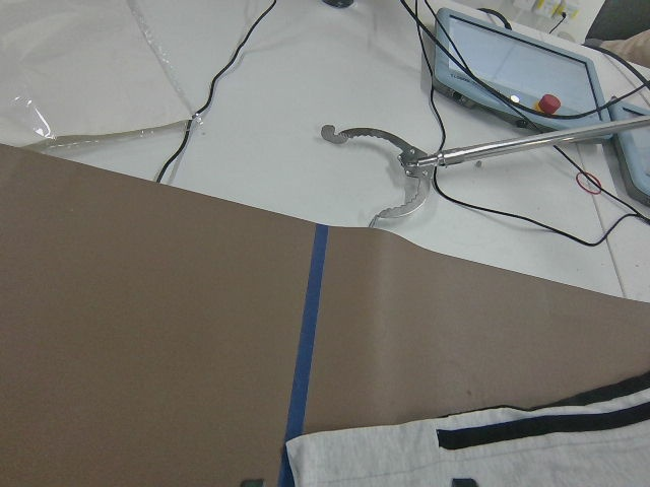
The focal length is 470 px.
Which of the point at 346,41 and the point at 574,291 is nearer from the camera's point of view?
the point at 574,291

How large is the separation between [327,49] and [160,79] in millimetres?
262

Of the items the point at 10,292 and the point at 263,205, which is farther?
the point at 263,205

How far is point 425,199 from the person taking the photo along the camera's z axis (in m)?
0.564

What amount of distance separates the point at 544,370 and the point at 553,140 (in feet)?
1.323

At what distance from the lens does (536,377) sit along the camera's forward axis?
1.171 feet

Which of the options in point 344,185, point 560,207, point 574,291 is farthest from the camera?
point 560,207

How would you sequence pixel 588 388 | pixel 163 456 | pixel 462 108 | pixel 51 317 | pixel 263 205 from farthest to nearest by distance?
pixel 462 108 > pixel 263 205 > pixel 588 388 > pixel 51 317 > pixel 163 456

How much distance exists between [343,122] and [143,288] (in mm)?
395

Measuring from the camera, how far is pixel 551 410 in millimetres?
339

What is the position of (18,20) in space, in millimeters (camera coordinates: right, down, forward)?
(-366, -270, 559)

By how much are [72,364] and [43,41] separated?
452mm

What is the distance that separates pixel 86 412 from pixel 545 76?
31.74 inches

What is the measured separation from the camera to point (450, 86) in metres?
0.693

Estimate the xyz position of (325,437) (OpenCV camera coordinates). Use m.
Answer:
(0.000, 0.116, 0.286)

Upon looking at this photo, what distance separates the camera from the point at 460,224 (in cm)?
57.8

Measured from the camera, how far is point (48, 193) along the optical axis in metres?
0.337

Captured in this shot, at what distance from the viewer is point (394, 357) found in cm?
33.5

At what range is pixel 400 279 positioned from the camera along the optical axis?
14.72 inches

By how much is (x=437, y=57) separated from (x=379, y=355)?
21.60 inches

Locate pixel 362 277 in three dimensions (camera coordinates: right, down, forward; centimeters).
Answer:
(2.8, 2.4, 36.5)

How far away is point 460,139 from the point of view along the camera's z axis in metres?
0.673

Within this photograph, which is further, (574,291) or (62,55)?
(62,55)
